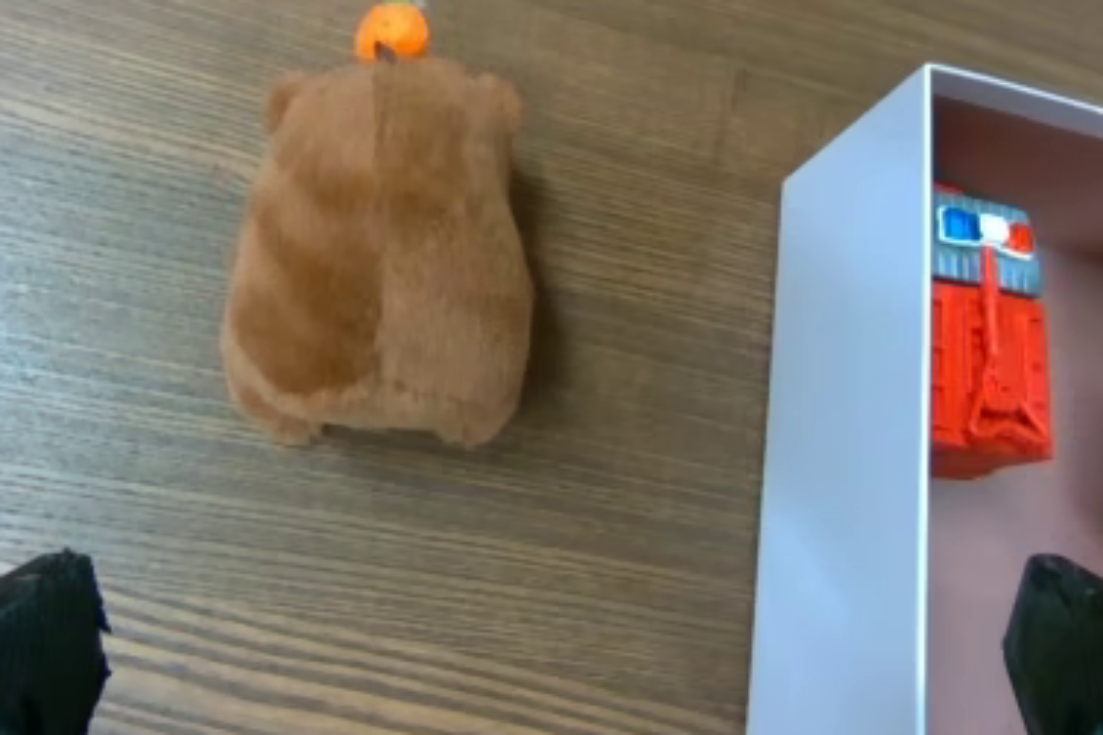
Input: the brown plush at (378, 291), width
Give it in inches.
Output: Around 2.7 in.
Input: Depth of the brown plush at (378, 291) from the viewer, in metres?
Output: Around 0.218 m.
